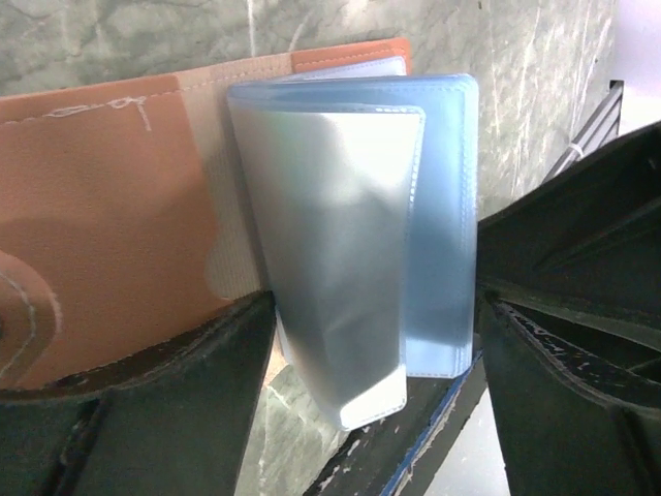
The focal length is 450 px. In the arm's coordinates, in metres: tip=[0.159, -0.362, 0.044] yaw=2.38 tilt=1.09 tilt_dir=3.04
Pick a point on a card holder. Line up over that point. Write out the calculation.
Card holder: at (440, 250)
Going straight down, the gripper lands at: (374, 303)
Offset right in the picture ~ 0.000 m
Offset up in the picture ~ 0.023 m
Picture right, in the arm's axes = (cos(yaw), sin(yaw)) = (cos(2.38), sin(2.38)) = (-0.724, 0.690)
Picture up, in the arm's axes = (-sin(yaw), cos(yaw)) = (-0.690, -0.724)
Move = offset right * picture right + offset up * picture up = 0.000 * (-0.724, 0.690) + 0.023 * (-0.690, -0.724) = (-0.016, -0.017) m
New position = tip + move = (0.159, -0.362) + (-0.016, -0.017) = (0.143, -0.379) m
Length of the move = sqrt((-0.016)**2 + (-0.017)**2) = 0.023 m
Lined up before moving (within 0.02 m)? 0.023 >= 0.02, so no
